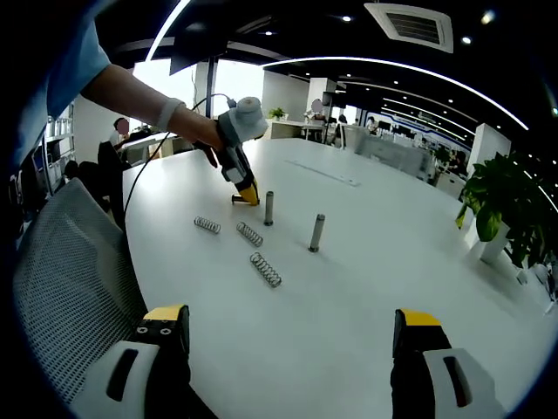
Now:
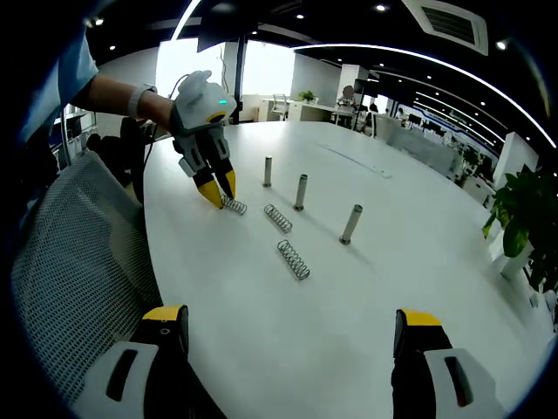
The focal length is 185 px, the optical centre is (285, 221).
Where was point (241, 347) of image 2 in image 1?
[225, 352]
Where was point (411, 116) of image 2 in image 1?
[380, 123]
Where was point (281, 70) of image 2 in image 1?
[251, 88]
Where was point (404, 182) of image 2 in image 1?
[373, 187]
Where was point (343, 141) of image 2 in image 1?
[311, 155]
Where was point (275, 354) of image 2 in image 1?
[256, 356]
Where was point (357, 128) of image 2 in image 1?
[327, 141]
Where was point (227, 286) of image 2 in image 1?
[207, 299]
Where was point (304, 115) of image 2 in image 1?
[275, 133]
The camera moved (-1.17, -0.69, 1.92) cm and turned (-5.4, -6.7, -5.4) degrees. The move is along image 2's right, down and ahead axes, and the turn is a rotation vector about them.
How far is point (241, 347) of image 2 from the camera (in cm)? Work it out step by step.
Same point in image 1: (225, 352)
Lens distortion: too large to triangulate
Estimated depth ≈ 13.1 cm
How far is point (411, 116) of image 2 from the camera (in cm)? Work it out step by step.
Same point in image 1: (380, 123)
Lens distortion: too large to triangulate
Estimated depth ≈ 333.7 cm
